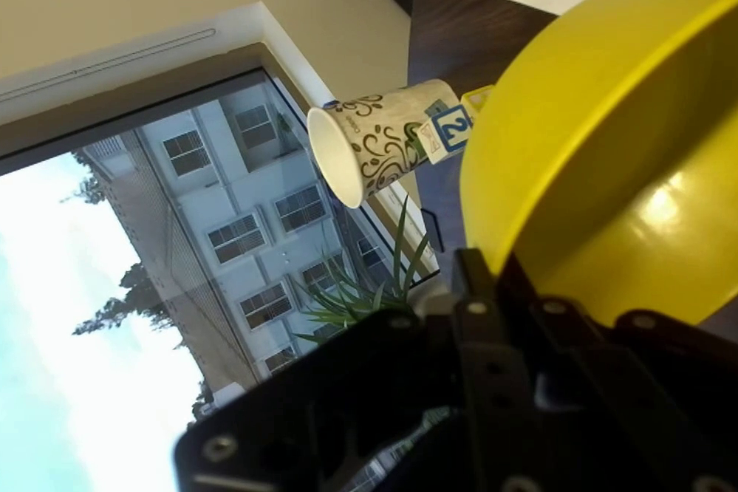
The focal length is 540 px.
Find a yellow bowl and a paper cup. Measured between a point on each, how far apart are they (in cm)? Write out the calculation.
Yellow bowl: at (657, 162), depth ≈ 23.0 cm
Paper cup: at (362, 128), depth ≈ 41.4 cm
Difference in the image plane ≈ 14.1 cm
Depth difference = 41.4 - 23.0 = 18.4 cm
Distance = √(difference in the image plane² + depth difference²) = √(14.1² + 18.4²) = 23.2 cm
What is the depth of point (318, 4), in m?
1.442
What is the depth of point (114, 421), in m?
1.257
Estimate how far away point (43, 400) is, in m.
1.217
